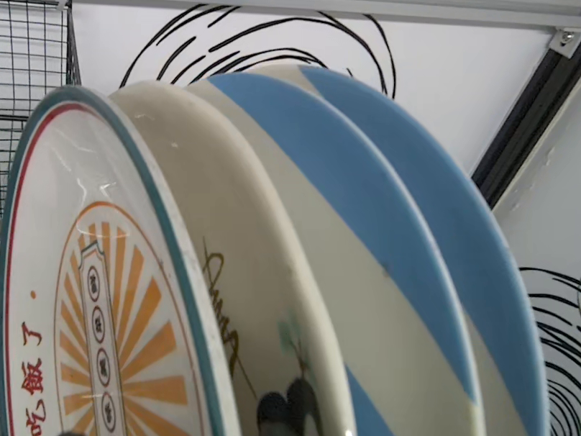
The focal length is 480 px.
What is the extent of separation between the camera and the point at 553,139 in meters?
0.641

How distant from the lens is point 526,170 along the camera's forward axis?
67.1 centimetres

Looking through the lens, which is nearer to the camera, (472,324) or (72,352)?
(472,324)

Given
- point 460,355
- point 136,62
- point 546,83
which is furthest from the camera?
point 546,83

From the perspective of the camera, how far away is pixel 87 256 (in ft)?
0.528

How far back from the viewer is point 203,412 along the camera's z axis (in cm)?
9.4

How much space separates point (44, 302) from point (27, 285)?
12 mm

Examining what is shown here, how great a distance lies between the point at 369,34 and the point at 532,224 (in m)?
0.317

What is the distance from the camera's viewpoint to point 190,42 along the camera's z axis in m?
0.431

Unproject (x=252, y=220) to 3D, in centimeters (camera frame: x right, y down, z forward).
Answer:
(-1.0, 0.0, 11.6)

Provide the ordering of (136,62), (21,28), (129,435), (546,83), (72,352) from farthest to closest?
1. (546,83)
2. (136,62)
3. (21,28)
4. (72,352)
5. (129,435)

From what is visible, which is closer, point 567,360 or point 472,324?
point 472,324

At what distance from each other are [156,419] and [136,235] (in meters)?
0.051

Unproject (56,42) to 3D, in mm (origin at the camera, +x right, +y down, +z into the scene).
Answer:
(-192, -135, 354)

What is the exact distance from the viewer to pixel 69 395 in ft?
0.584

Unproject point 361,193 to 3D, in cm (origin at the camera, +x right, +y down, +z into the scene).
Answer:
(1.7, -0.7, 13.8)

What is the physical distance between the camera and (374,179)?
136 mm

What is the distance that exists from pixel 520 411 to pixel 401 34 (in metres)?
0.441

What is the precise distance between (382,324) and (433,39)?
0.464 m

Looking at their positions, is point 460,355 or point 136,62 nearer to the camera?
point 460,355

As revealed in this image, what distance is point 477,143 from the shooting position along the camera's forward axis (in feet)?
2.179

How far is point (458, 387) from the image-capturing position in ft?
0.408

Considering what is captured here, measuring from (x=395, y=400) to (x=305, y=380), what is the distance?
1.39 inches
